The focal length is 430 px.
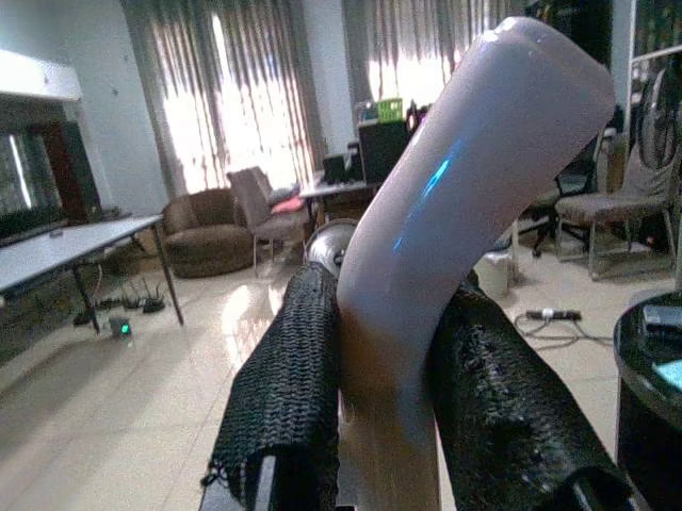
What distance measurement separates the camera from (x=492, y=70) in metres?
0.068

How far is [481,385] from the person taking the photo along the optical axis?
6.3cm

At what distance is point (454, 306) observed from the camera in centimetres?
8.1

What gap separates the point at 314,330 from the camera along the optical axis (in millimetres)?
73

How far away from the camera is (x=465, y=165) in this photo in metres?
0.070

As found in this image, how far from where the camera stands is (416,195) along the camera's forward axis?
7.2 cm

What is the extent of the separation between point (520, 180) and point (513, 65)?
0.018 m

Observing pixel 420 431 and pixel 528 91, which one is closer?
pixel 528 91

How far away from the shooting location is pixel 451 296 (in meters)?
0.074

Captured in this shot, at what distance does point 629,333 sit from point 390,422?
3.337ft

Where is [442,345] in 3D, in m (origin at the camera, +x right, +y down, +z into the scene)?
(0.018, 0.017, 0.077)

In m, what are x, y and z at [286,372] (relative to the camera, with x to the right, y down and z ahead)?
(-0.008, 0.017, 0.062)

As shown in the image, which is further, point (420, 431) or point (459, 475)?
point (420, 431)

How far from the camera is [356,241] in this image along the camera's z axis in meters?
0.080

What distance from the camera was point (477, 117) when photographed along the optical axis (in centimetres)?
6.8

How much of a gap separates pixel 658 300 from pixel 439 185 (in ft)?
3.652

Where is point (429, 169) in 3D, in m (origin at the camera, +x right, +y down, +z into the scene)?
(0.015, -0.014, 0.071)

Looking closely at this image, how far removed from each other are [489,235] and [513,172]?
0.011 m

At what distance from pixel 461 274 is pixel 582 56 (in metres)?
0.041
